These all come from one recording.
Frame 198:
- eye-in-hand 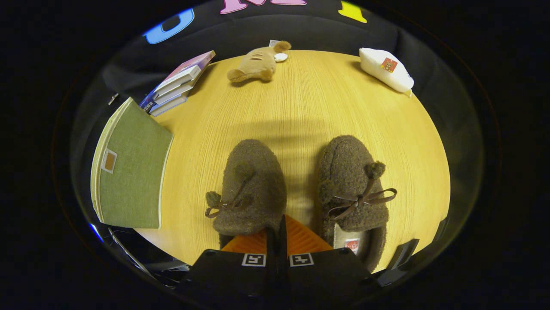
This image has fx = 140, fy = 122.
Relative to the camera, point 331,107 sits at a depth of 24.5cm.
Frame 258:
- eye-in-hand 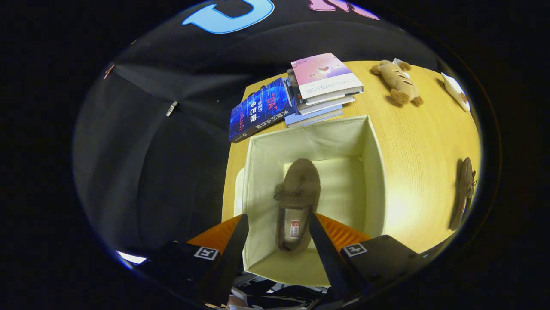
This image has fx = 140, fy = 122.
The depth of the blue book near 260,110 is 43.5cm.
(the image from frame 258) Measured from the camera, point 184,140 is 70.0cm away.
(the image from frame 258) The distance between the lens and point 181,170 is 66.4cm.
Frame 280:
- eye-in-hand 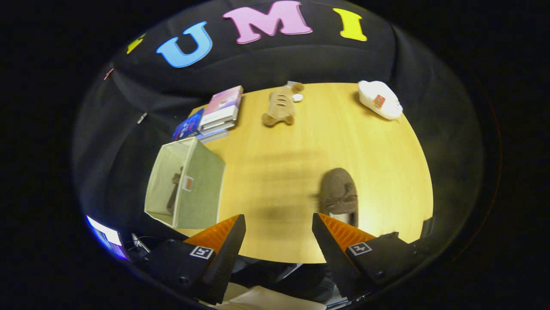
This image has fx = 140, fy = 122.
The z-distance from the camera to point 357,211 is 24.1cm.
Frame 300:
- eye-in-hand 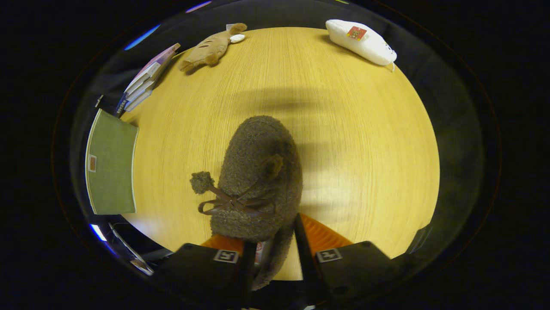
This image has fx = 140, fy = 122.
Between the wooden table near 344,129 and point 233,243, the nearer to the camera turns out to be point 233,243.
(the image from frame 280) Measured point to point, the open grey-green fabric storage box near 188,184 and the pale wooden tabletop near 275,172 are 24.7cm apart.
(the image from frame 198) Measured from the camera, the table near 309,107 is 25.1cm away.
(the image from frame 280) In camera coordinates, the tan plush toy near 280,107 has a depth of 45.9cm.
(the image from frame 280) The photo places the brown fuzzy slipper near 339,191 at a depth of 27.3cm.
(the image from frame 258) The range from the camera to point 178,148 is 66.7cm.
